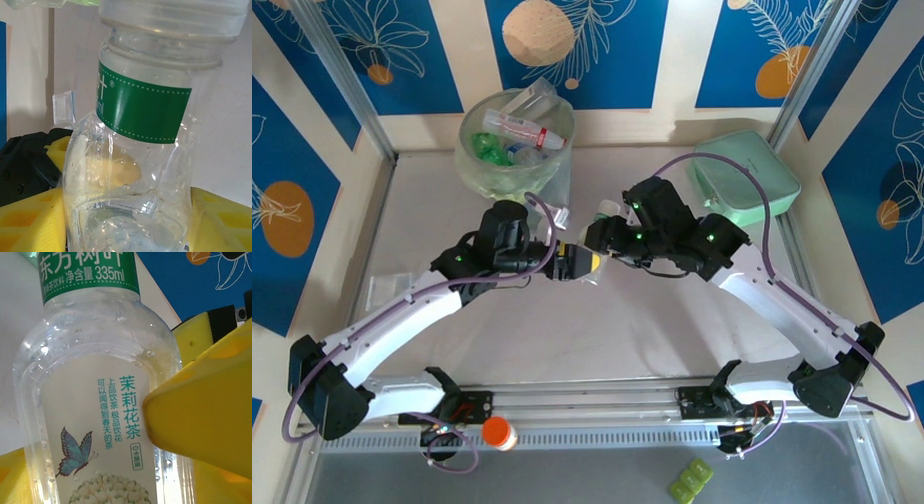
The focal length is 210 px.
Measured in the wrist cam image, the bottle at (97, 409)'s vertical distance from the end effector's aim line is 4.0 centimeters up.
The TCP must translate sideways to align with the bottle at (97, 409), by 0.6 centimeters to the left.
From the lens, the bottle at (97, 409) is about 5.6 centimeters away.
